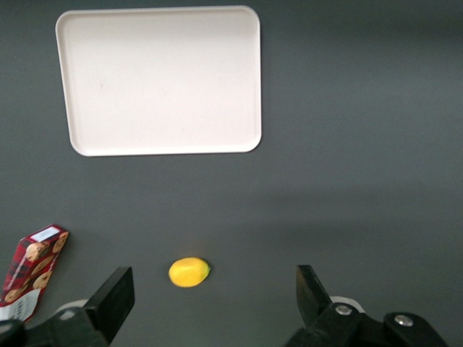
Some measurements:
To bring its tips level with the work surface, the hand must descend 16.4 inches.
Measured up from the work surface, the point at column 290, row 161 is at 0.0 inches.
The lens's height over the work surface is 22.4 inches.
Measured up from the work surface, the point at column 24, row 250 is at 3.3 inches.
